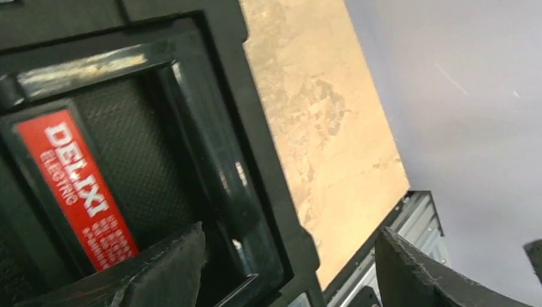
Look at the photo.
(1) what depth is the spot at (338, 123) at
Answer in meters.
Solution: About 0.497 m.
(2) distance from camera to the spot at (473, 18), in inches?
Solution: About 16.8 in.
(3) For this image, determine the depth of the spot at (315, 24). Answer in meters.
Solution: About 0.472 m.
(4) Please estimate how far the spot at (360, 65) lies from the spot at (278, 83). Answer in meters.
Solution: About 0.151 m.
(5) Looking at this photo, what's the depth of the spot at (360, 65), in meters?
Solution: About 0.525 m.
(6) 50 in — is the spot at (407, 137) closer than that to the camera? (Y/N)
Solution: Y.
